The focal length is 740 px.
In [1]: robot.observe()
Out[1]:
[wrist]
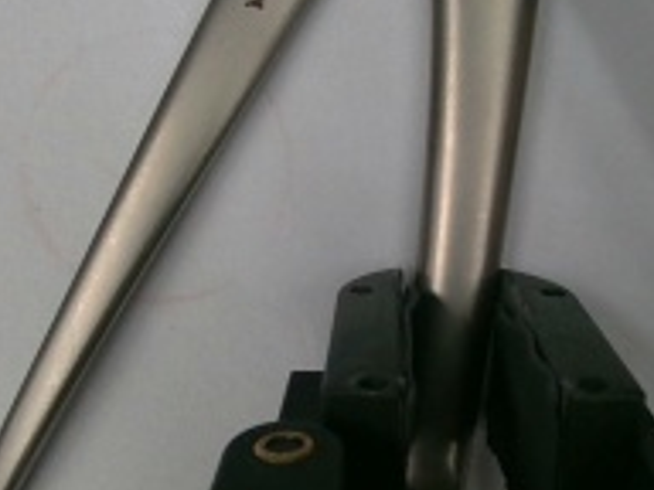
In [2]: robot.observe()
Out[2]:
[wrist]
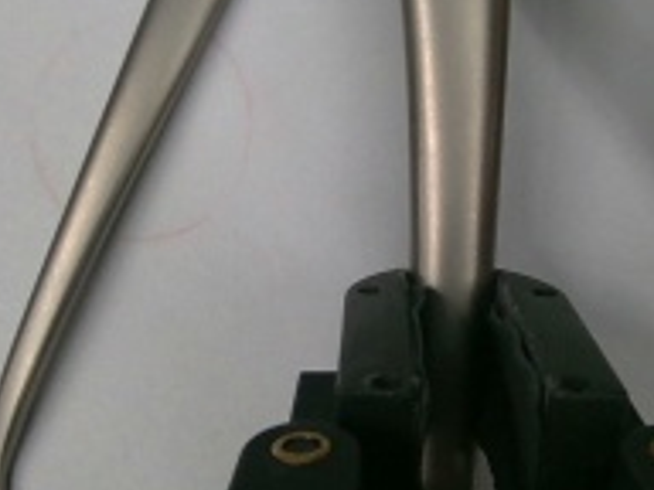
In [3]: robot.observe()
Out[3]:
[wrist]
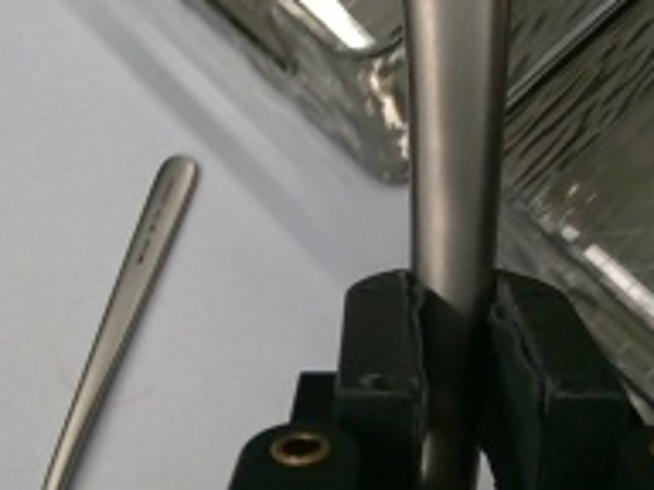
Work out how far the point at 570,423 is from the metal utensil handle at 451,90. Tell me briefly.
I get 1.6 in.
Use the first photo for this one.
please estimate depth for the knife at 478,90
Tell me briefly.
About 3.5 in from the camera.
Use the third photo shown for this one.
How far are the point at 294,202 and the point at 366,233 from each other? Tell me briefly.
It's about 1.0 in.
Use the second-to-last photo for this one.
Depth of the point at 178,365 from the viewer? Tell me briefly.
About 4.8 in.
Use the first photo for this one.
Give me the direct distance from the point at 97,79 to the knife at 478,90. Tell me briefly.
Straight line: 2.1 in.
